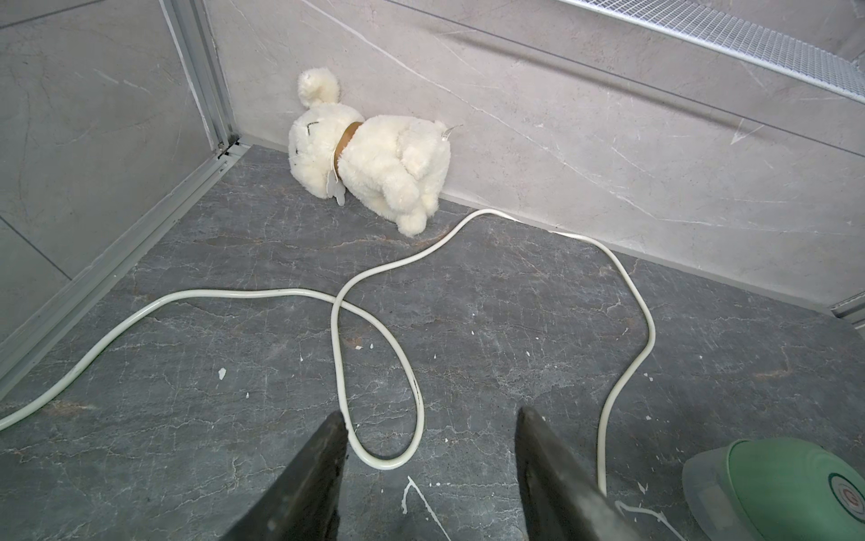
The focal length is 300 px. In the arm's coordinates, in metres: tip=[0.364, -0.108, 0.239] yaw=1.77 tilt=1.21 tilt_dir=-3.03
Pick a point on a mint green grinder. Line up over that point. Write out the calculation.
Mint green grinder: at (773, 489)
Spot straight below the gripper: (374, 503)
Offset right in the image ≈ 0.314 m
Offset up in the image ≈ 0.004 m
Image right, in the arm's axes = (cos(yaw), sin(yaw)) = (cos(1.77), sin(1.77)) = (-0.198, 0.980)
Image up, in the arm's axes = (-sin(yaw), cos(yaw)) = (-0.980, -0.198)
Move = offset right × image right + offset up × image up = 0.314 × (-0.198, 0.980) + 0.004 × (-0.980, -0.198) = (-0.066, 0.307) m
New position = tip + move = (0.364, -0.108) + (-0.066, 0.307) = (0.298, 0.199) m
Distance to move = √((-0.066)² + 0.307²) = 0.314 m
Lined up to begin with (within 0.02 m)? 0.314 ≥ 0.02, so no
